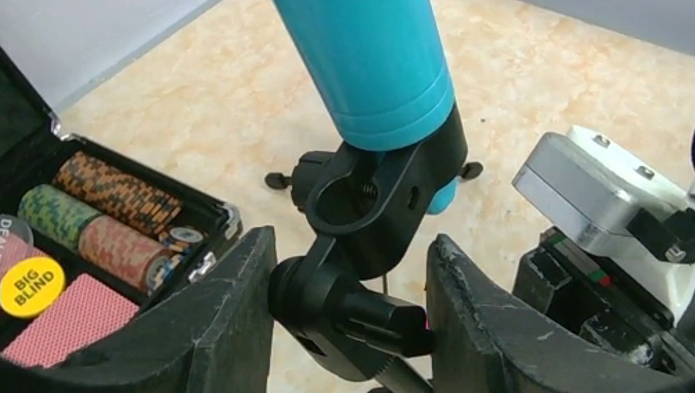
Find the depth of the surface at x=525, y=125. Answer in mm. roughly 600 mm
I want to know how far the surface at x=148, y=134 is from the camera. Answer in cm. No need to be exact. roughly 61 cm
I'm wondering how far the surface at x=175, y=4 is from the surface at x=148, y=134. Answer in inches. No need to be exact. roughly 9 in
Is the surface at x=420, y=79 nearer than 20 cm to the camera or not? yes
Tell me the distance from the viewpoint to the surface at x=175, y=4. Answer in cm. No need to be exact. roughly 75 cm
